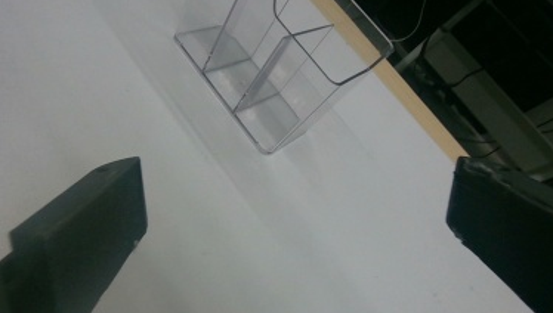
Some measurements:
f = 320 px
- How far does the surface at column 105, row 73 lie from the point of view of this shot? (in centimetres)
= 20.9
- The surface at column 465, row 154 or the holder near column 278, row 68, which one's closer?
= holder near column 278, row 68
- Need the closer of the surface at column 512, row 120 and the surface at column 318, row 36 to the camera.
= surface at column 318, row 36
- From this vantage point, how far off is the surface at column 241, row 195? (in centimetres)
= 21.7
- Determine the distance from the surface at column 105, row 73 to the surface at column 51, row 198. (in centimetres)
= 9.2
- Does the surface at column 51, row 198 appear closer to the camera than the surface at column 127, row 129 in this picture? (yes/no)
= Yes.
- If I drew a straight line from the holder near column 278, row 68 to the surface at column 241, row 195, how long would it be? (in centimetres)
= 8.7
